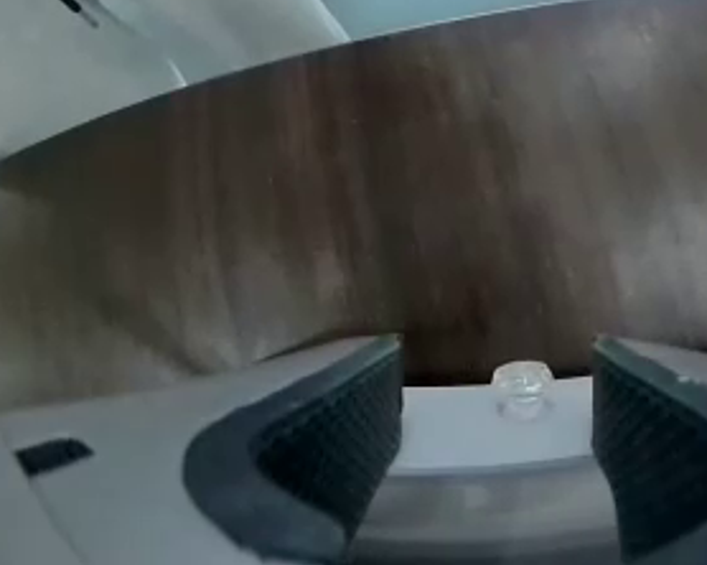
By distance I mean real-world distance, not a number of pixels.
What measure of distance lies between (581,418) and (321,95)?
0.535ft

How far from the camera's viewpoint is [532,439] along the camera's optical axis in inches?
4.40

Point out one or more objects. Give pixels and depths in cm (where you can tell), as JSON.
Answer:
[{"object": "small clear knob", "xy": [522, 388]}, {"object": "desk", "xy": [497, 148], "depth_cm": 14.0}]

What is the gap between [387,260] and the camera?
15.6 centimetres

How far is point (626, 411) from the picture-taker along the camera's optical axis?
0.085 meters

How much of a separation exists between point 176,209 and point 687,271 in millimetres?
227

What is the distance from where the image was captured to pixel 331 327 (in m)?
0.164

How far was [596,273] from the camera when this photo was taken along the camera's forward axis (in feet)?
0.427

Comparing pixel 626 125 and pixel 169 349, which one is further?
pixel 169 349

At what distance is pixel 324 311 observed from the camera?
165mm

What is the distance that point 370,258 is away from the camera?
0.158 m

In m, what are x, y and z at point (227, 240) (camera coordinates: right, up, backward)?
(-0.055, 0.016, -0.177)

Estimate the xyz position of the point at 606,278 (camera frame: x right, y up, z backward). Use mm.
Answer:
(95, -4, -129)

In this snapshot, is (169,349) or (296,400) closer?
(296,400)

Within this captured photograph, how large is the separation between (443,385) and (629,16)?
0.613 ft

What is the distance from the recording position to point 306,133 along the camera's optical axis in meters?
0.166

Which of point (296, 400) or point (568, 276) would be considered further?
point (568, 276)

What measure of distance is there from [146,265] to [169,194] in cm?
3.5
